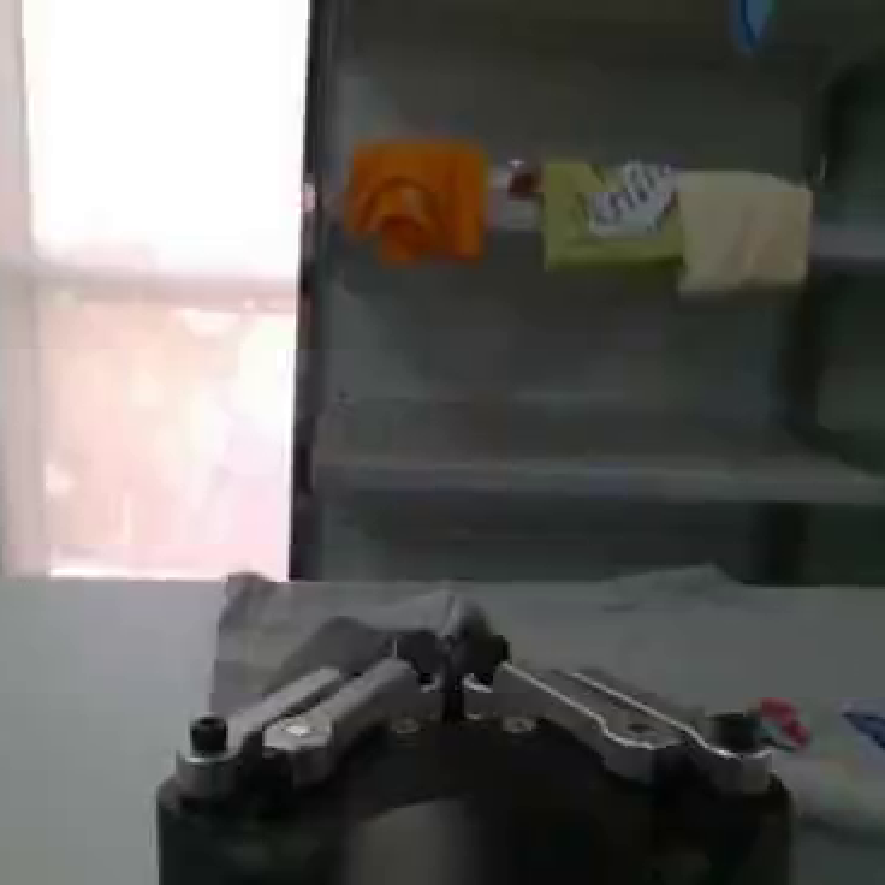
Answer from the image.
(1) How wide is the fabric @ x=414, y=200 from the gripper's point of view, in centimeters? No need to be exact.
Solution: Just about 18 cm.
